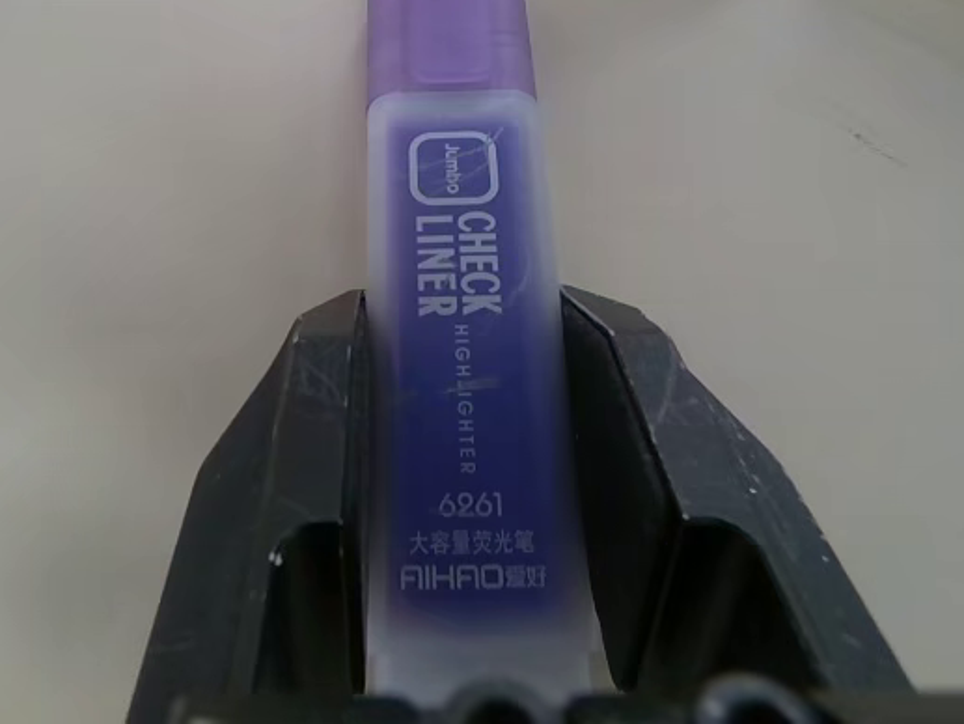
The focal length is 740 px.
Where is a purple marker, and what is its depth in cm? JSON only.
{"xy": [480, 594], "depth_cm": 7.3}
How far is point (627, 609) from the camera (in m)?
0.066
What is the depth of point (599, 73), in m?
0.119
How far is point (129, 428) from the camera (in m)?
0.096
